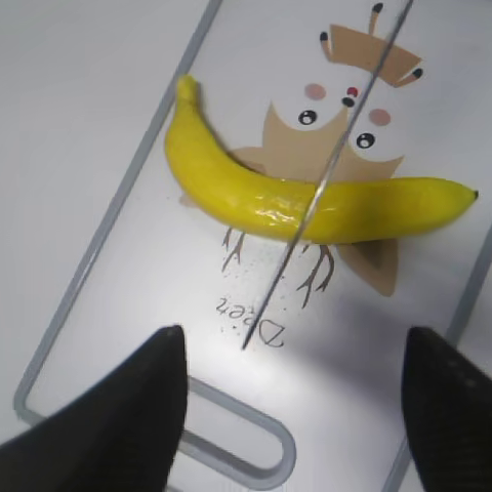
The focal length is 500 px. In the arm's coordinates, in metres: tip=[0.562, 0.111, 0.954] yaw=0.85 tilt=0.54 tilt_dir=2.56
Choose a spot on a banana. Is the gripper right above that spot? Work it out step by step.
Banana: at (262, 200)
Going straight down, the gripper lands at: (314, 340)
Gap right in the picture ≈ -0.027 m
Gap up in the picture ≈ 0.075 m
Picture right, in the arm's axes = (cos(yaw), sin(yaw)) = (cos(0.85), sin(0.85)) = (0.660, 0.751)
Picture up, in the arm's axes = (-sin(yaw), cos(yaw)) = (-0.751, 0.660)
Move = gap right * picture right + gap up * picture up = -0.027 * (0.660, 0.751) + 0.075 * (-0.751, 0.660) = (-0.074, 0.029) m
Goal = tip + move = (0.562, 0.111) + (-0.074, 0.029) = (0.488, 0.140) m
Distance to move = sqrt((-0.074)^2 + 0.029^2) = 0.079 m
Lined up (within 0.02 m)? 0.079 >= 0.02, so no
